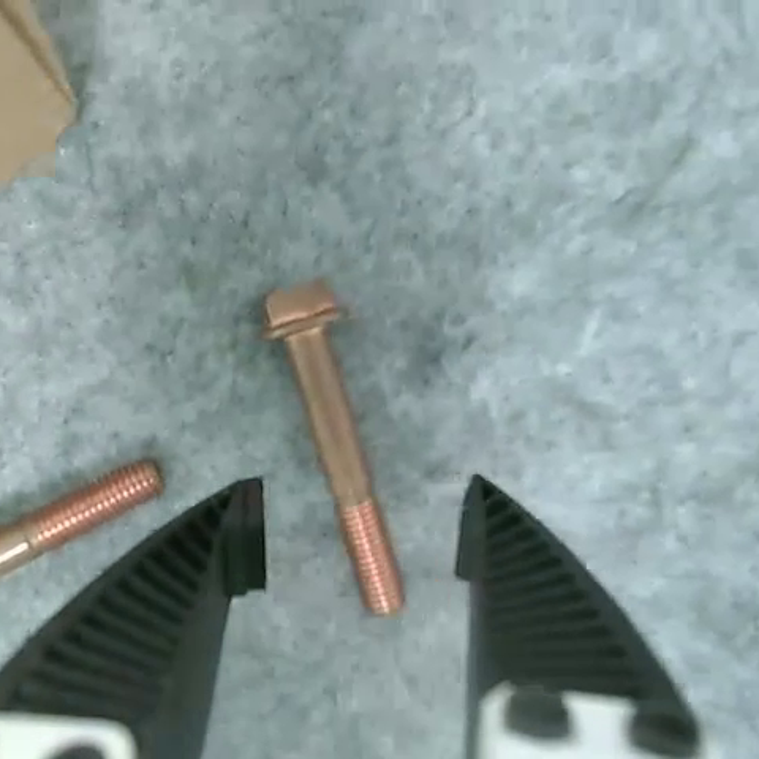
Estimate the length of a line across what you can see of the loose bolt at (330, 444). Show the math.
True span ~ 7.3 cm
Edge pixels: (295, 287), (367, 608)
Span in pixels = sqrt((367 - 295)**2 + (608 - 287)**2) = 329 px
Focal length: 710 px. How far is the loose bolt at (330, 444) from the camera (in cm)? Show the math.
Depth = focal length * true span / span in pixels = 710 * 7.3 / 329 = 15.8 cm
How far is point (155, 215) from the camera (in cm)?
16.0
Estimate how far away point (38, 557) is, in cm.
16.0
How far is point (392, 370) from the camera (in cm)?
16.4
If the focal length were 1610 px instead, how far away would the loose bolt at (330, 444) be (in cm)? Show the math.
Depth = focal length * true span / span in pixels = 1610 * 7.3 / 329 = 35.7 cm
